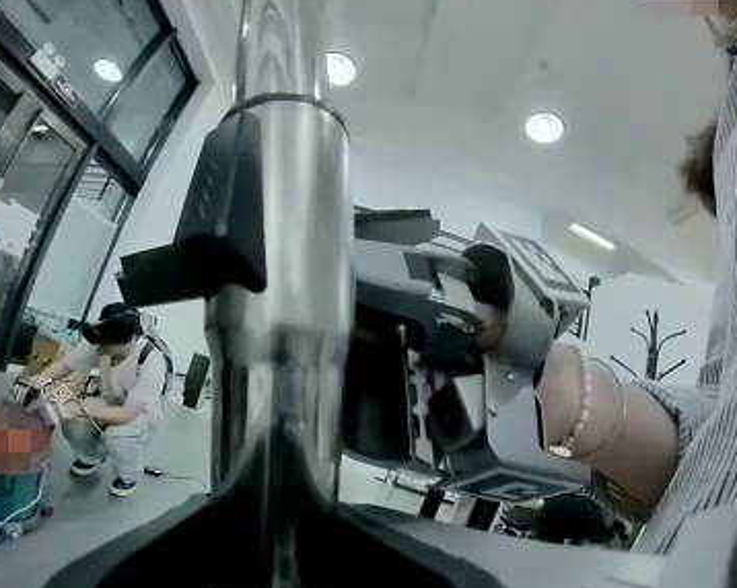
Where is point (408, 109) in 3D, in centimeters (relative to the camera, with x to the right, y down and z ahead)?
(75.2, -289.8, 490.3)

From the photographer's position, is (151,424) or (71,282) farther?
(71,282)

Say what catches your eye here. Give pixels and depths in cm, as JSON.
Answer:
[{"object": "chrome wand", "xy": [278, 447], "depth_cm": 7.6}]

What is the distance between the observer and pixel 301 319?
0.282 feet

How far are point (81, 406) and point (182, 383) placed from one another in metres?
4.429

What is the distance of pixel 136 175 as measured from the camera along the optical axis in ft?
9.722

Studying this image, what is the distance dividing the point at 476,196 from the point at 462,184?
0.894ft

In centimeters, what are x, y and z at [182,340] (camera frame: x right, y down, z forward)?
(-310.2, 72.0, 455.0)

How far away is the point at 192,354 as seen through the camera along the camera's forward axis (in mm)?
5039

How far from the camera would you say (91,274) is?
2.600 meters

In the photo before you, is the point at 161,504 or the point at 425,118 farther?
the point at 425,118

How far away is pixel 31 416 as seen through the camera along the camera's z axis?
63.1 centimetres

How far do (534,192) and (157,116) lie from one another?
5.455 metres

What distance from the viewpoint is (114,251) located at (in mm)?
2831

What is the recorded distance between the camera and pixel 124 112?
2607 millimetres

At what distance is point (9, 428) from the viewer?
1.608 feet

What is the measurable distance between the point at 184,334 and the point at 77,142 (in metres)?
3.456

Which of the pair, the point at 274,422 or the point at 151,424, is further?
the point at 151,424
